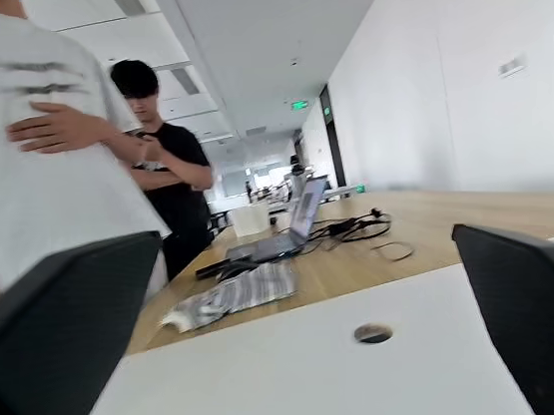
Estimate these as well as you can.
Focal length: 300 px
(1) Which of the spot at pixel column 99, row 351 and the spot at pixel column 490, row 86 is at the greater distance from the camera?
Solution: spot at pixel column 490, row 86
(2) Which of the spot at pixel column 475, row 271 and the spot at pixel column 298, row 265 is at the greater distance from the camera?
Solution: spot at pixel column 298, row 265
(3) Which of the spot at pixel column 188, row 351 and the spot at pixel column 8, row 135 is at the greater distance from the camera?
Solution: spot at pixel column 8, row 135
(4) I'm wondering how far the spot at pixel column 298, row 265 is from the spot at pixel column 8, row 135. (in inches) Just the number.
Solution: 25.1
